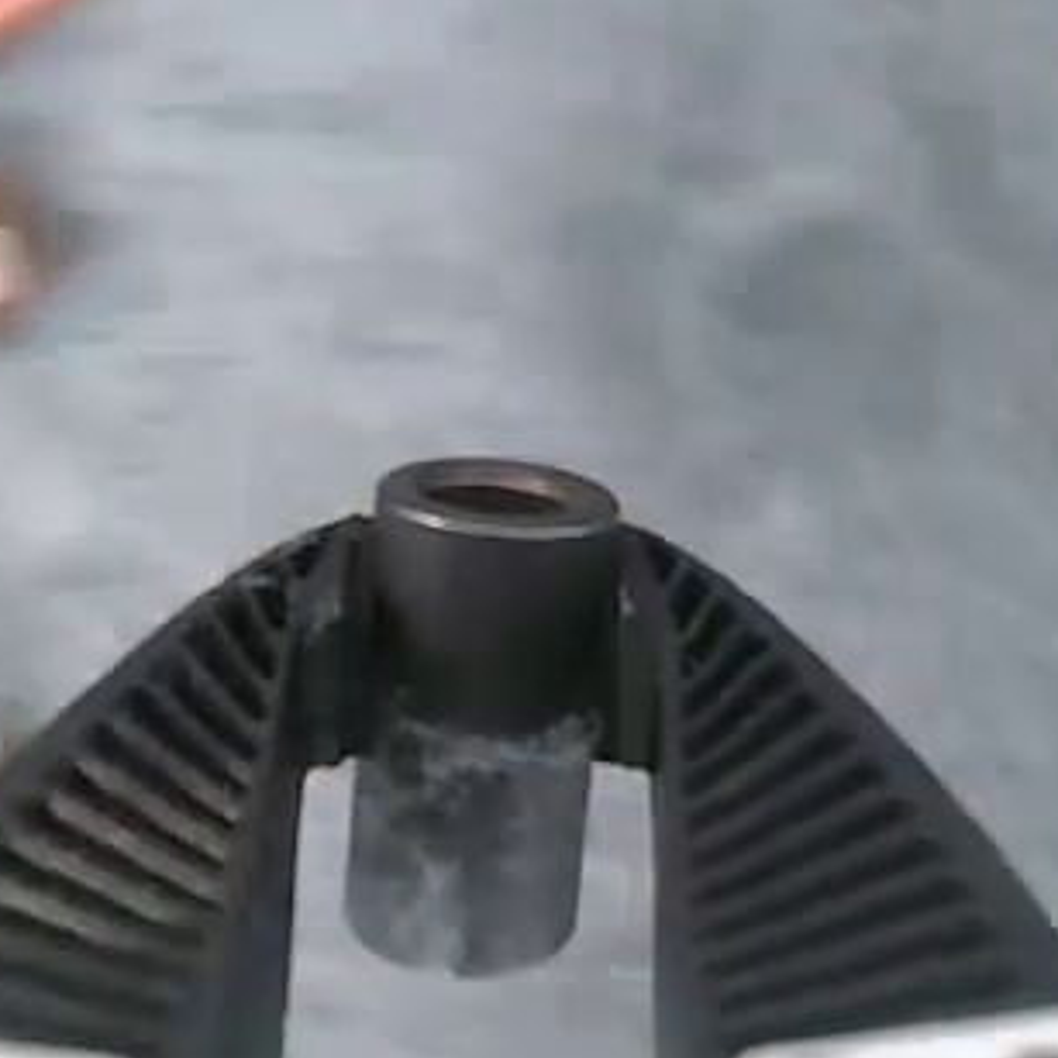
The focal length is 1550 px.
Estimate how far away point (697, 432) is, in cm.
16.9
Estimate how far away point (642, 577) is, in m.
0.121
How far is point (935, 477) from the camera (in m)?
0.168
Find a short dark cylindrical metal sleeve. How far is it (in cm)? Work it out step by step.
Location: (497, 553)
Opposite edges: (461, 974), (501, 459)
Span in the image = sqrt((501 - 461)^2 + (974 - 459)^2) = 517 px
True span: about 3.9 cm
Depth = focal length * true span / span in the image = 1550 * 3.9 / 517 = 11.7 cm
